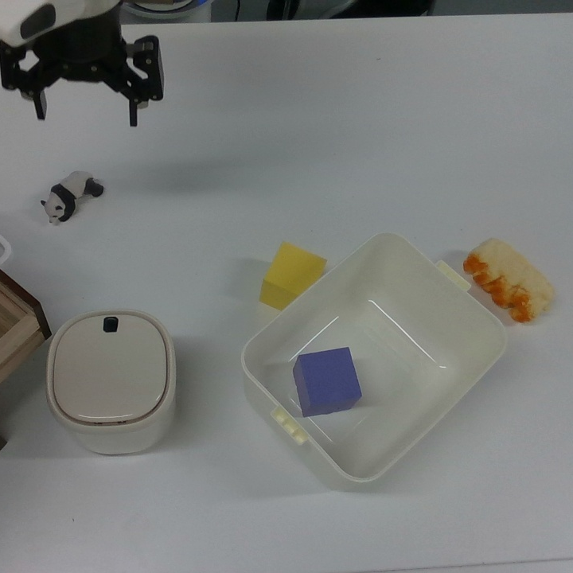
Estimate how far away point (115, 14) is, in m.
0.590
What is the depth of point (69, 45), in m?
0.589
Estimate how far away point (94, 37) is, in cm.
58.7
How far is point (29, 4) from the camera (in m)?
0.519
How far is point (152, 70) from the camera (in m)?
0.651
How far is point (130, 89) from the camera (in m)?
0.675
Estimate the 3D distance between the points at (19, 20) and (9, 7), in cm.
1.2
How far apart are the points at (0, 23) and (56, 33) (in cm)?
6.9
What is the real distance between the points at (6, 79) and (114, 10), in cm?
13.8
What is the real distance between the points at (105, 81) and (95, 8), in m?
0.108
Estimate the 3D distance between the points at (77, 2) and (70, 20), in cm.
3.6
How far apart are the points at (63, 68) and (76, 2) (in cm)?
10.7
